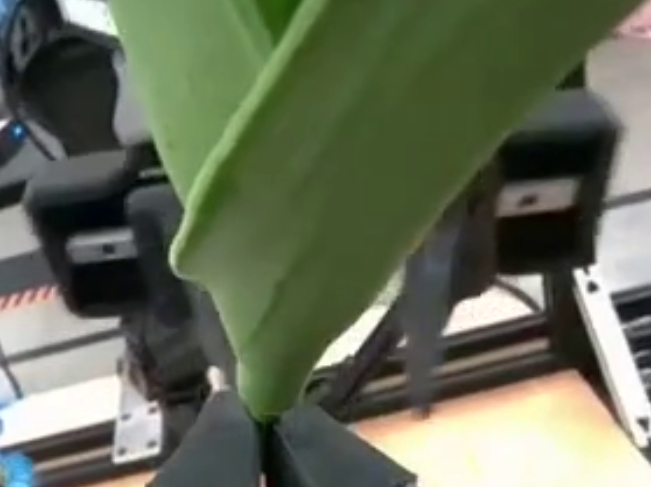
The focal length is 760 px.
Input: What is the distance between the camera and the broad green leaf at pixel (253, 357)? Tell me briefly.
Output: Its depth is about 99 millimetres.
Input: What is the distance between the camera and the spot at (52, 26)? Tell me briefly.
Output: Its depth is about 479 millimetres.
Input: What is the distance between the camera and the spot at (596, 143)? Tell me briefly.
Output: Its depth is about 244 millimetres.
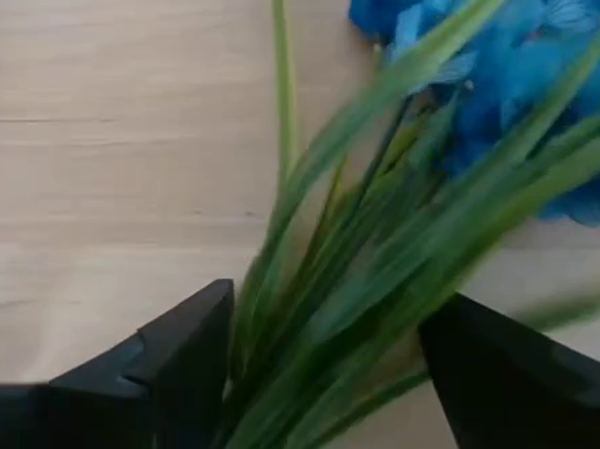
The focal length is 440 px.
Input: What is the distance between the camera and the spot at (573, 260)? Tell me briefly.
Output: Its depth is about 113 millimetres.
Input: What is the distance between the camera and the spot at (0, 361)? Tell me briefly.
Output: Its depth is about 113 millimetres.
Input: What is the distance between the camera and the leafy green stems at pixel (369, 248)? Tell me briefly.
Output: Its depth is about 101 millimetres.
